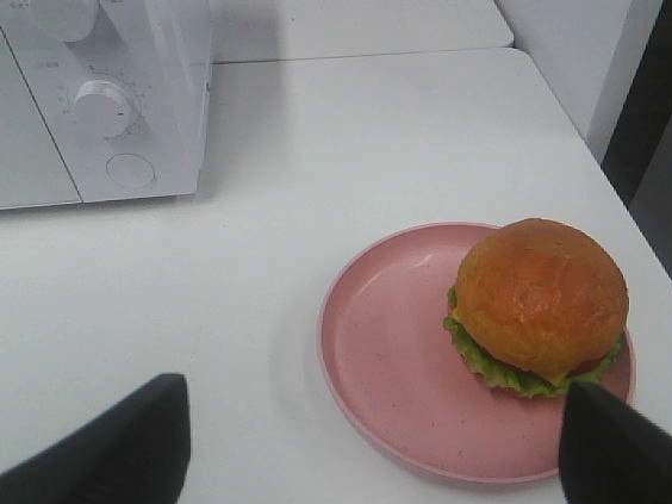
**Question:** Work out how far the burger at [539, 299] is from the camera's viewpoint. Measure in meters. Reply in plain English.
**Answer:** Measured from the camera, the burger at [539, 299] is 0.314m away.

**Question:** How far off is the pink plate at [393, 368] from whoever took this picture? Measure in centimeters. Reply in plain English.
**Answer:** The pink plate at [393, 368] sits 38.5cm from the camera.

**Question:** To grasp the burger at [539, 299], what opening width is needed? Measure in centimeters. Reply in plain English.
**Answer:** Side to side, the width of the burger at [539, 299] is about 10.3cm.

